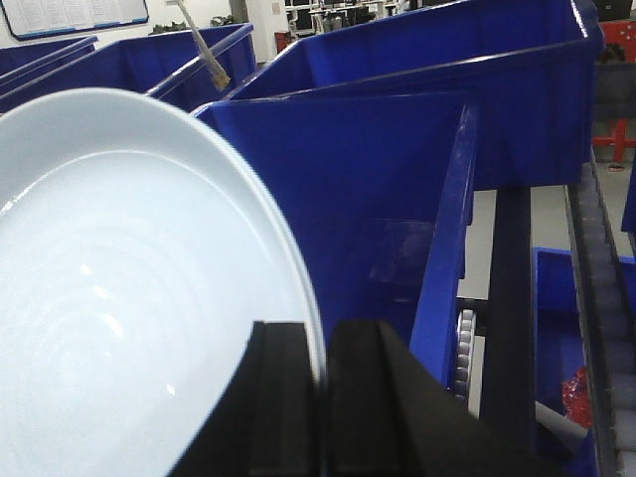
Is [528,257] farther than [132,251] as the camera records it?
Yes

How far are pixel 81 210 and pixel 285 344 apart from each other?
4.08 inches

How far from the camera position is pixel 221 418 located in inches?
3.18

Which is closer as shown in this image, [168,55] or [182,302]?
[182,302]

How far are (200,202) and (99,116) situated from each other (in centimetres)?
4.3

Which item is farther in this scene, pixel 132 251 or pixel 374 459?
pixel 132 251

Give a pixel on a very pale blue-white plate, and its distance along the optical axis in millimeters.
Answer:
(128, 287), 163 millimeters

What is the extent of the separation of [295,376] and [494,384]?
14.41 inches

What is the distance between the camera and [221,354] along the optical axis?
0.495 ft

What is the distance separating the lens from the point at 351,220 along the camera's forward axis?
681 millimetres

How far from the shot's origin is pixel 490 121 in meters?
0.596

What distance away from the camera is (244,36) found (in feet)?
3.569

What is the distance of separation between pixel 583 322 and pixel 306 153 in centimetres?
37.7

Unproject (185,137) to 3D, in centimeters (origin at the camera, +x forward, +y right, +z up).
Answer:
(14.7, -3.9, 2.5)

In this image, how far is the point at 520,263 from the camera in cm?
53.0

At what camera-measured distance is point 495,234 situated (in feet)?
1.915

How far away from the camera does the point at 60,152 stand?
0.167m

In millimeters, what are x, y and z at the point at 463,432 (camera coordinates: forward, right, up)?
(73, 22, -31)
